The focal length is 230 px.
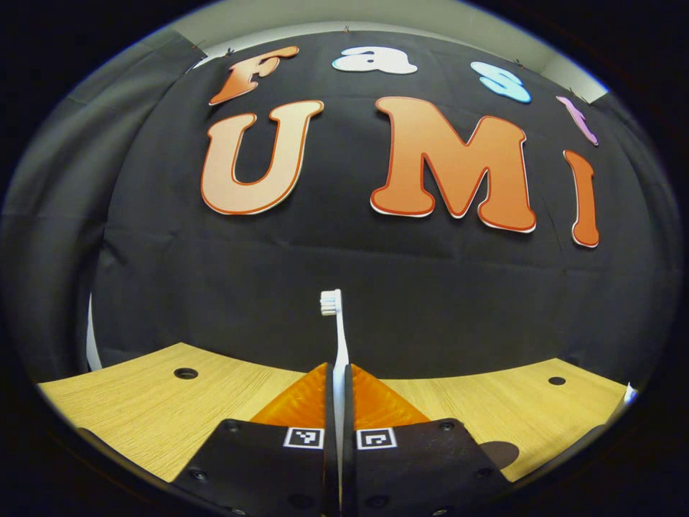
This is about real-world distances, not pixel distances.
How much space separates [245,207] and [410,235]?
34.1 centimetres

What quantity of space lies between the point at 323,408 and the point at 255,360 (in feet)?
1.550

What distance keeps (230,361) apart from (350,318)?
0.326m

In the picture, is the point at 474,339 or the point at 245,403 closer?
the point at 245,403

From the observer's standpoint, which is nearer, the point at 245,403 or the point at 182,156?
the point at 245,403

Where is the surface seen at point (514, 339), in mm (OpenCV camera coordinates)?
(416, 221, 413)

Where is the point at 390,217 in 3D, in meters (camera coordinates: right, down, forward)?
(0.086, -0.088, 0.420)

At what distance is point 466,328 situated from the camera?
0.420m

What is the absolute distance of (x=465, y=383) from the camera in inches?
15.86

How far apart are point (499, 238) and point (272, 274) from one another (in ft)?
1.577

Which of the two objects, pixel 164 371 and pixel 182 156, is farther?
pixel 182 156

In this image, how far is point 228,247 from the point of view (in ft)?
1.467

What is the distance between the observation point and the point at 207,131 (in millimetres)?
440

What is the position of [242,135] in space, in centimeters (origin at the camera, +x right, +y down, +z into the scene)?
(-23.8, -33.5, 43.4)

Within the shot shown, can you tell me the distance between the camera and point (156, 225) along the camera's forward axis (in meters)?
0.463

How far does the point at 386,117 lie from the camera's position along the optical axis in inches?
16.04

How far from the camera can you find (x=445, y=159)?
400 mm

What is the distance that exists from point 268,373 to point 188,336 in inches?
10.09

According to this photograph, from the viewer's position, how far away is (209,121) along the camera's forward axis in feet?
1.440

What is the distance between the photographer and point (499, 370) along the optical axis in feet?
1.400

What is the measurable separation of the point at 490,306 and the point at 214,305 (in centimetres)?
61.9
